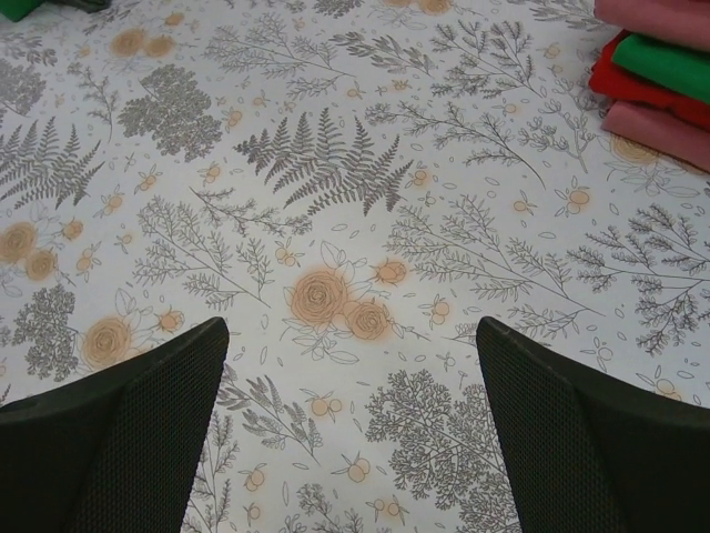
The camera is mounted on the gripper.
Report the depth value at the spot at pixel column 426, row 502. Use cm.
Around 26.1 centimetres
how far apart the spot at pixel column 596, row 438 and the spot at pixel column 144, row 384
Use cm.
Around 8.9 centimetres
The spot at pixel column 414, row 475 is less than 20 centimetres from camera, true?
No
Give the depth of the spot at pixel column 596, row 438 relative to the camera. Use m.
Around 0.076 metres
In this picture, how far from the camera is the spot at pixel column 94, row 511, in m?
Around 0.075 metres
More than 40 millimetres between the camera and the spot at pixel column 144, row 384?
Yes
